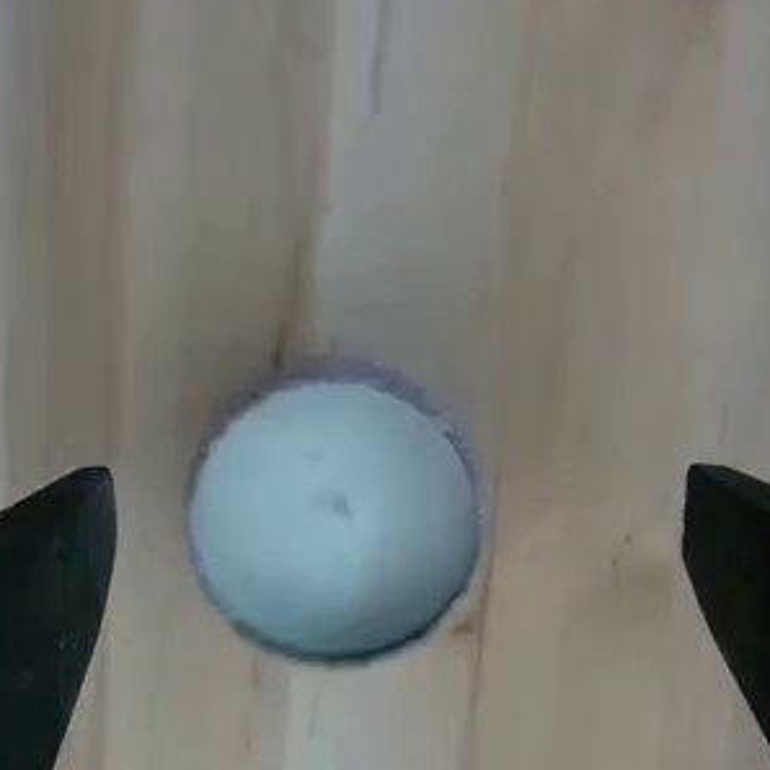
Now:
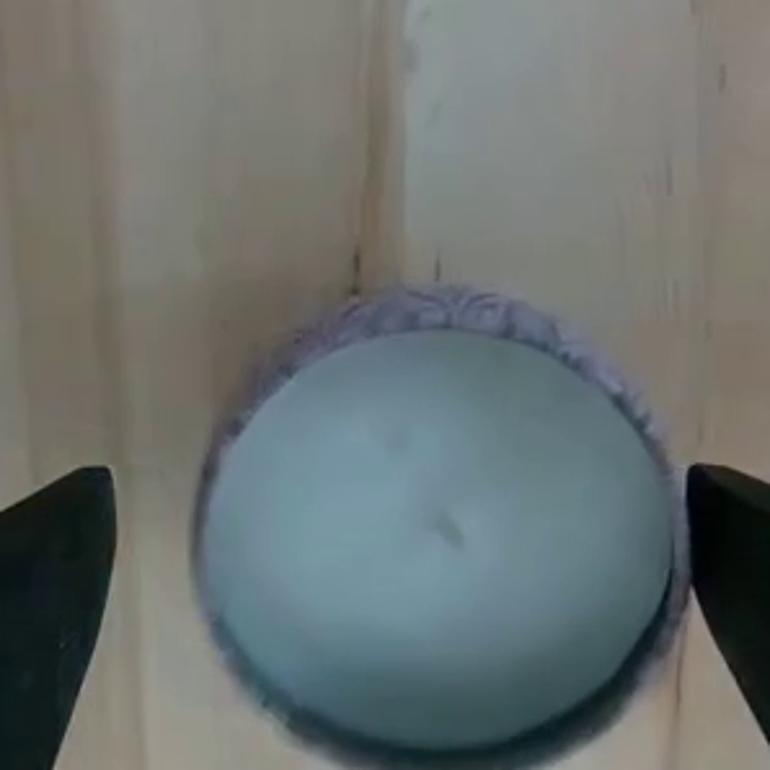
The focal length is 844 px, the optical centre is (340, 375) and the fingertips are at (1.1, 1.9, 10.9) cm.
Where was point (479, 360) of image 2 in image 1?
[365, 405]
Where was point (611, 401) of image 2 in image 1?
[445, 437]
